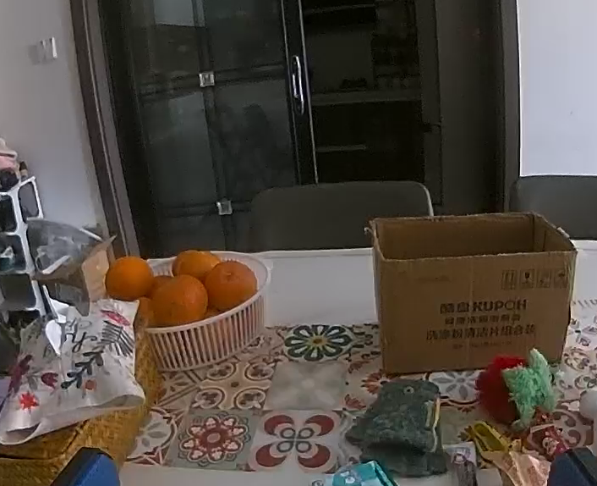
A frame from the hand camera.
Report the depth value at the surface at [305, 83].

Around 1.805 m.

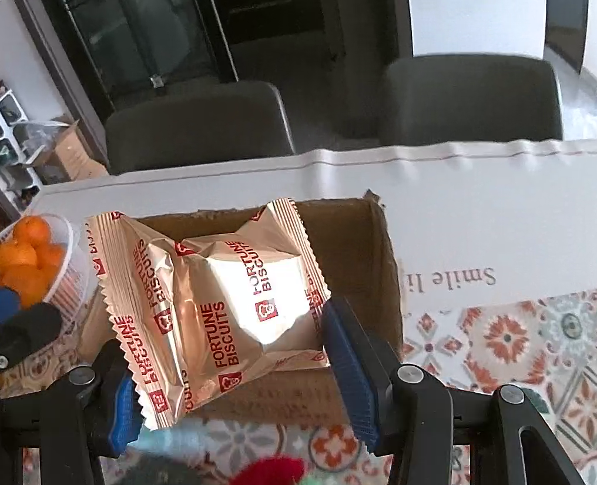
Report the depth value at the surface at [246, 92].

Around 0.556 m.

